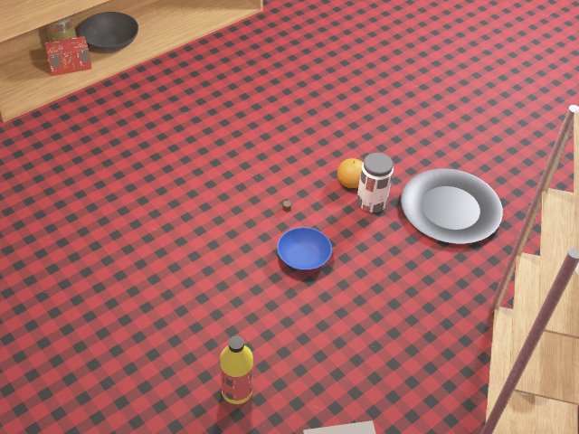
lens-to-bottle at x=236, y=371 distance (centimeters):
155
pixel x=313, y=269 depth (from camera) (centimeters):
189
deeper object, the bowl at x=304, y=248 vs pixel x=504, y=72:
pixel x=504, y=72
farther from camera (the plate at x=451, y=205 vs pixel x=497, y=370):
plate at x=451, y=205
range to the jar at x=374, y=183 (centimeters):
193
